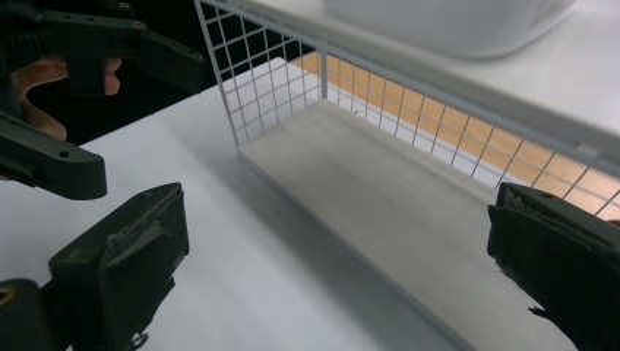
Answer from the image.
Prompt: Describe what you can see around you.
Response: A rack with wire mesh sides stands on a white surface, with an empty lower shelf and the bottom of a pale plastic object on the shelf above. Dark gripper jaws with worn, ragged edges show at the sides of the view. Part of a hand is visible near a black mechanism at the upper left, and a wood-coloured surface shows through the mesh.

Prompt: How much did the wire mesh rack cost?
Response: Can't tell from the photo.

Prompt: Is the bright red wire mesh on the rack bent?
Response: The wire mesh isn't red; it's white or light grey.

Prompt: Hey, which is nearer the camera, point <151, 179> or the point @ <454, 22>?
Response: point @ <454, 22>

